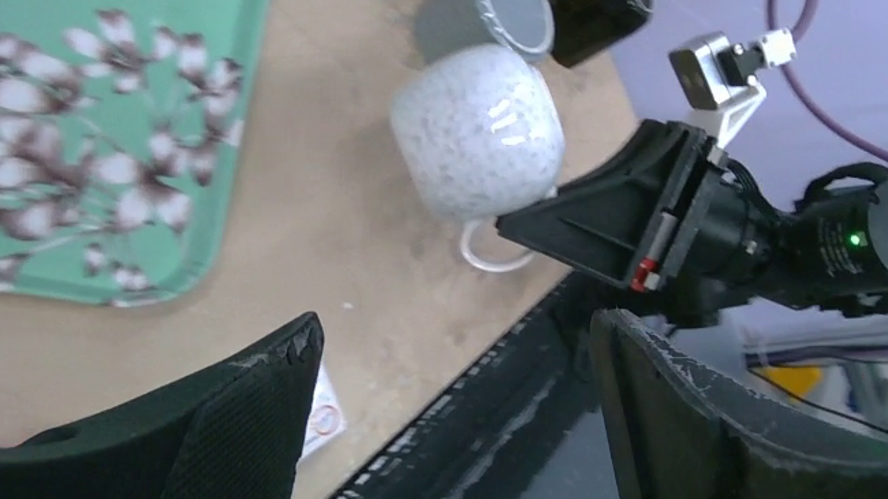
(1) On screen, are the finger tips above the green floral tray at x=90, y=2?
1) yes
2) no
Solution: 2) no
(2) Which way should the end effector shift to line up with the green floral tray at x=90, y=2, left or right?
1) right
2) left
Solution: 2) left
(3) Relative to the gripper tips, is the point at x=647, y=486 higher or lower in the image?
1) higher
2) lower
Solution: 2) lower
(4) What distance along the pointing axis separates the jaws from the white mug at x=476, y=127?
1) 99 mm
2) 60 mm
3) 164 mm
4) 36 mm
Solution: 3) 164 mm
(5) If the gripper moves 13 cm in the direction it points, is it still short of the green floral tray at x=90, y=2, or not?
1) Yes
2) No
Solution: 1) Yes
